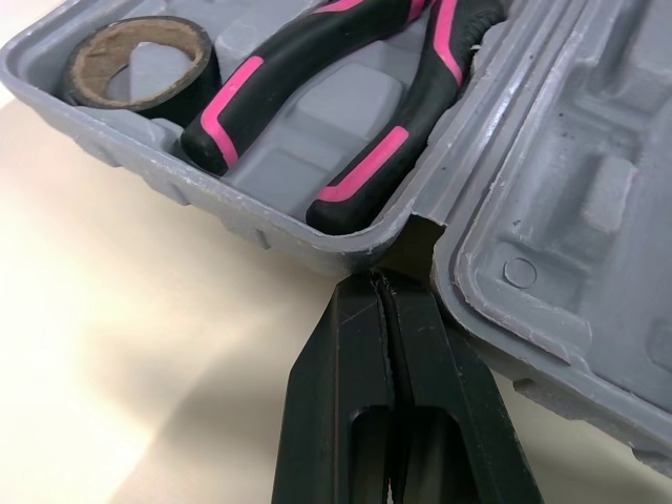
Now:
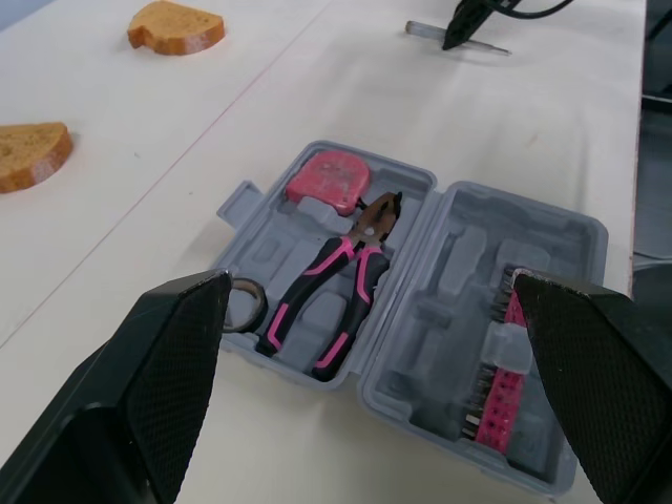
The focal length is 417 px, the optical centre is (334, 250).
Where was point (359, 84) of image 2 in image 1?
out of view
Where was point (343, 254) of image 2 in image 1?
out of view
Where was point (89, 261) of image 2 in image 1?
out of view
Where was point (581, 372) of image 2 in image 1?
on the gripper
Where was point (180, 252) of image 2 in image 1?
out of view
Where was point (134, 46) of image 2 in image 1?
out of view
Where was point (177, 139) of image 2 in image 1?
out of view
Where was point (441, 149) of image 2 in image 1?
out of view
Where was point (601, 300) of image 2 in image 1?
on the gripper
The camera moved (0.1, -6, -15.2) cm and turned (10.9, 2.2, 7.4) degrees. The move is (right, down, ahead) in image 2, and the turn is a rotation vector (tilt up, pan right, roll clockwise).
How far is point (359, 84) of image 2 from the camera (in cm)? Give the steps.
Match in image 1: out of view, so can't triangulate
Depth by eye ≈ 44.8 cm
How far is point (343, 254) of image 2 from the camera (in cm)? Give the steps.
Match in image 1: out of view, so can't triangulate
Depth by eye ≈ 29.3 cm
